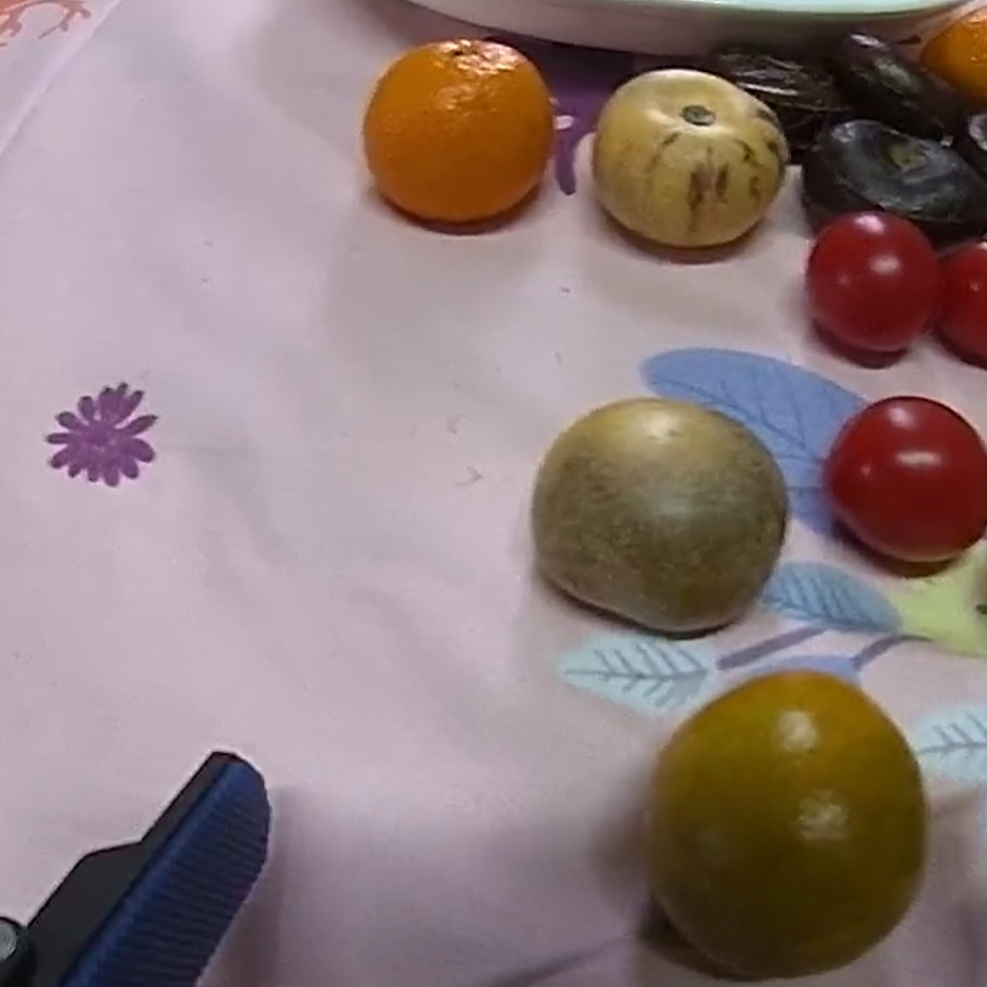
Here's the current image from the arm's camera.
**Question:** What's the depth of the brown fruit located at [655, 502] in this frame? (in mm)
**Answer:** 131 millimeters.

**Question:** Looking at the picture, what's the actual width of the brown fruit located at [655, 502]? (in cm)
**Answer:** 4.0 centimeters.

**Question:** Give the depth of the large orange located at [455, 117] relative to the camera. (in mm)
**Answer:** 182 millimeters.

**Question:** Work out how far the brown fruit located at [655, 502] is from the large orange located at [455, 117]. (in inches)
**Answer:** 4.3 inches.

